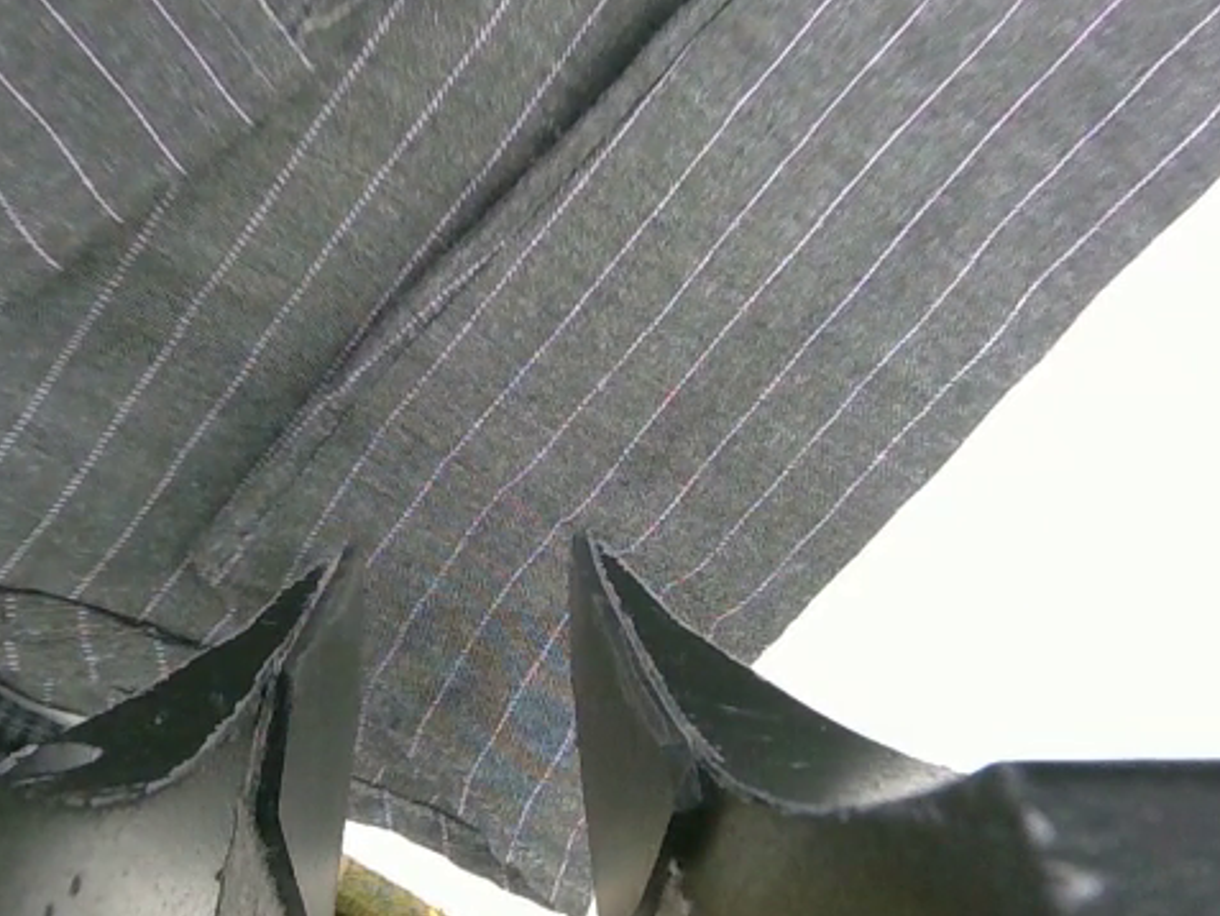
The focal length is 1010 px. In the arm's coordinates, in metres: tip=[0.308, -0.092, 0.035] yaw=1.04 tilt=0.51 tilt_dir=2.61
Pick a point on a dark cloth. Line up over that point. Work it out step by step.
Dark cloth: pixel (492, 249)
Spot straight below the gripper: (464, 516)
Offset right in the picture ≈ 0.004 m
Offset up in the picture ≈ 0.044 m
Picture right, in the arm's axes = (cos(yaw), sin(yaw)) = (cos(1.04), sin(1.04)) = (0.506, 0.862)
Picture up, in the arm's axes = (-sin(yaw), cos(yaw)) = (-0.862, 0.506)
Move = offset right * picture right + offset up * picture up = 0.004 * (0.506, 0.862) + 0.044 * (-0.862, 0.506) = (-0.036, 0.026) m
Goal = tip + move = (0.308, -0.092) + (-0.036, 0.026) = (0.272, -0.066) m
Distance to move = sqrt((-0.036)^2 + 0.026^2) = 0.044 m
Lined up before moving (within 0.02 m)? 0.044 >= 0.02, so no
